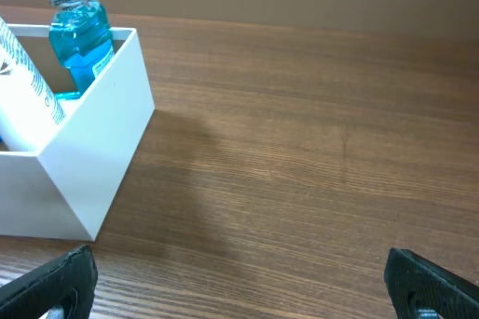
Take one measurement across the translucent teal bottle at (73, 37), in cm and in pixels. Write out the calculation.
True span ≈ 5.0 cm
Edge pixels: (49, 40), (110, 33)
Span in pixels = sqrt((110 - 49)^2 + (40 - 33)^2) = 61 px
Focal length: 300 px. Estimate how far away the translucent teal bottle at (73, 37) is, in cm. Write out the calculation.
Distance from the camera = focal length * true span / span in pixels = 300 * 5.0 / 61 = 24.6 cm
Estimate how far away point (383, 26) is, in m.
0.541
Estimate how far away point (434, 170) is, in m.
0.316
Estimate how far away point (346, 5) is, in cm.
52.6
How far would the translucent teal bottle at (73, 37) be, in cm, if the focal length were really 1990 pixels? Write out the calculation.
Distance from the camera = focal length * true span / span in pixels = 1990 * 5.0 / 61 = 163.1 cm
